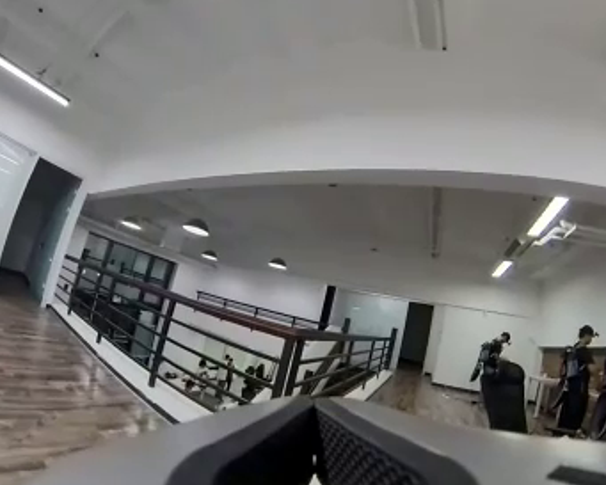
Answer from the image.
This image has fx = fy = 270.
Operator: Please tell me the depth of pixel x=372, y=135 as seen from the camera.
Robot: about 184.2 cm
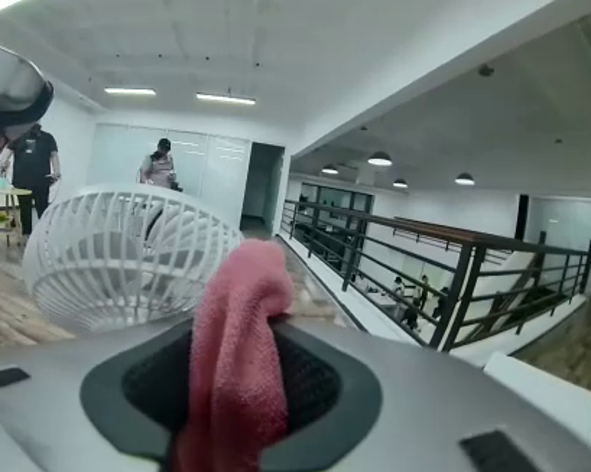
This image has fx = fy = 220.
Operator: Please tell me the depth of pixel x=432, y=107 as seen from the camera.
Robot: about 373.3 cm
